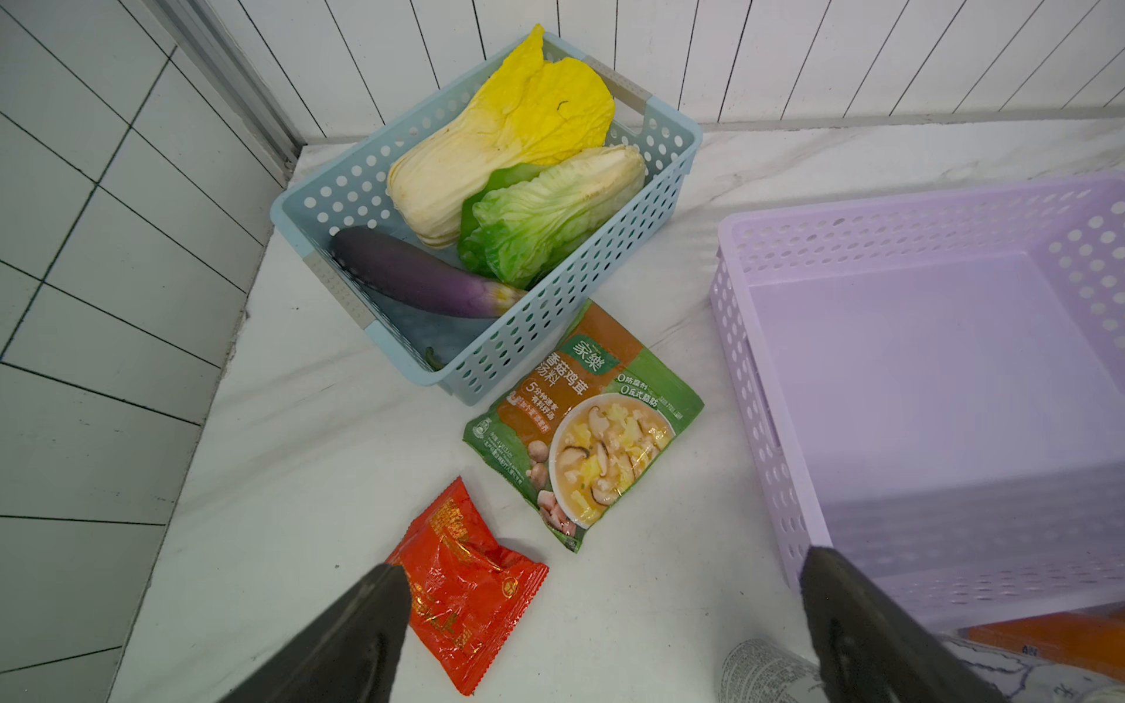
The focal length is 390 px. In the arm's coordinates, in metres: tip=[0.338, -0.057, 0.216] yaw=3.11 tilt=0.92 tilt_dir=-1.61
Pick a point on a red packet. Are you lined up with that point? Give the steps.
Red packet: pixel (469, 583)
Going straight down, the gripper lands at: (578, 562)
Offset right in the image ≈ -0.073 m
Offset up in the image ≈ -0.012 m
Image right, in the arm's axes = (cos(yaw), sin(yaw)) = (cos(3.11), sin(3.11)) = (-1.000, 0.032)
Image up, in the arm's axes = (-sin(yaw), cos(yaw)) = (-0.032, -1.000)
Move = offset right × image right + offset up × image up = -0.073 × (-1.000, 0.032) + (-0.012) × (-0.032, -1.000) = (0.073, 0.010) m
New position = tip + move = (0.338, -0.057) + (0.073, 0.010) = (0.411, -0.047) m
Distance to move = √(0.073² + 0.010²) = 0.074 m
Lined up (within 0.02 m)? 0.074 ≥ 0.02, so no
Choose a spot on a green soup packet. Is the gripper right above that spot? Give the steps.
Green soup packet: pixel (583, 426)
Going straight down, the gripper lands at: (578, 562)
Offset right in the image ≈ 0.004 m
Offset up in the image ≈ 0.088 m
Image right, in the arm's axes = (cos(yaw), sin(yaw)) = (cos(3.11), sin(3.11)) = (-1.000, 0.032)
Image up, in the arm's axes = (-sin(yaw), cos(yaw)) = (-0.032, -1.000)
Move = offset right × image right + offset up × image up = 0.004 × (-1.000, 0.032) + 0.088 × (-0.032, -1.000) = (-0.007, -0.088) m
New position = tip + move = (0.338, -0.057) + (-0.007, -0.088) = (0.331, -0.145) m
Distance to move = √((-0.007)² + (-0.088)²) = 0.088 m
Lined up (within 0.02 m)? 0.088 ≥ 0.02, so no
